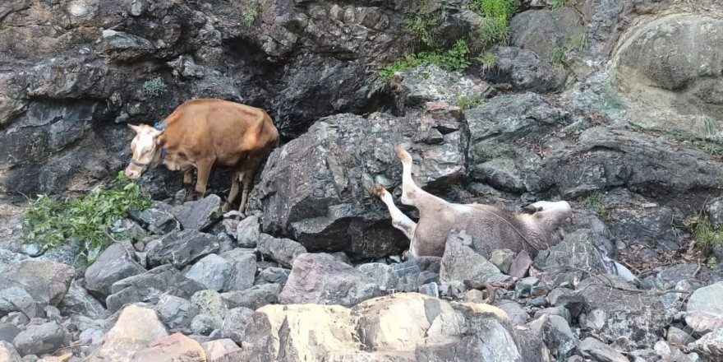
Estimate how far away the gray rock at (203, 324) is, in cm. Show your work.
Edge pixels: (188, 327), (215, 327)
Actual span ~ 19.1 cm
Span in the image = 215 - 188 = 27 px
Focal length ~ 710 px
Depth = focal length * actual span / span in the image = 710 * 19.1 / 27 = 502.3 cm
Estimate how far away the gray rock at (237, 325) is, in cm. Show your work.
Edge pixels: (244, 306), (230, 338)
Actual span ~ 23.6 cm
Span in the image = sqrt((244 - 230)**2 + (338 - 306)**2) = 35 px
Depth = focal length * actual span / span in the image = 710 * 23.6 / 35 = 478.7 cm
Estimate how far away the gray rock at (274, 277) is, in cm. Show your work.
Edge pixels: (258, 273), (287, 277)
Actual span ~ 28.5 cm
Span in the image = sqrt((287 - 258)**2 + (277 - 273)**2) = 29 px
Depth = focal length * actual span / span in the image = 710 * 28.5 / 29 = 697.8 cm
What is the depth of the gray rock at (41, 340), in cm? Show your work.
Edge pixels: (13, 345), (68, 333)
Actual span ~ 37.8 cm
Span in the image = sqrt((68 - 13)**2 + (345 - 333)**2) = 56 px
Depth = focal length * actual span / span in the image = 710 * 37.8 / 56 = 479.2 cm
